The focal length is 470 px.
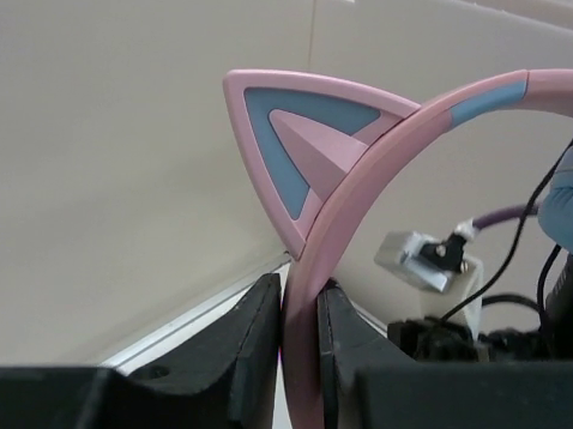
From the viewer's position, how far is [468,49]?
60.6cm

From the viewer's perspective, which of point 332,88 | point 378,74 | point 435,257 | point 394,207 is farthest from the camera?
point 394,207

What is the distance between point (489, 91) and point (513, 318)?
682 millimetres

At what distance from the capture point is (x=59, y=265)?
0.638 metres

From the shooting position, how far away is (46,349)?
69.0 cm

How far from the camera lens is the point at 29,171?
553 mm

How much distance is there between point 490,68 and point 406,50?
12.9 cm

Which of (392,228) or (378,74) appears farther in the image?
(392,228)

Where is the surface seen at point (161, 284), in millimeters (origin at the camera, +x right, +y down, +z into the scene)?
(-207, 117, 796)

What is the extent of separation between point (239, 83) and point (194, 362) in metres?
0.078

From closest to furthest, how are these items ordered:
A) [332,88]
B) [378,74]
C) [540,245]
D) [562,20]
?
1. [332,88]
2. [562,20]
3. [540,245]
4. [378,74]

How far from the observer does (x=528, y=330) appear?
692 millimetres

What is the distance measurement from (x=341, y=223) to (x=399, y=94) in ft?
2.064

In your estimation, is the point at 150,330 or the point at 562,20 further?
the point at 150,330

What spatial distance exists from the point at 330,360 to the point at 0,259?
1.990 feet

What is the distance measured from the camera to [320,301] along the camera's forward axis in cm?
11.7

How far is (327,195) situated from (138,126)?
0.544 m

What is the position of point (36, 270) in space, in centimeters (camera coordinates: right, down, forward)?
(-31.6, 7.1, 61.7)

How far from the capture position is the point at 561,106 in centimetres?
13.4

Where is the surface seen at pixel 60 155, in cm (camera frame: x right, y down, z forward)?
(-26.2, -6.8, 56.9)

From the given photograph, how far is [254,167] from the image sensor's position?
13.0 centimetres

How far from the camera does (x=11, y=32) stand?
47.9 cm

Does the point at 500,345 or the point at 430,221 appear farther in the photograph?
the point at 430,221
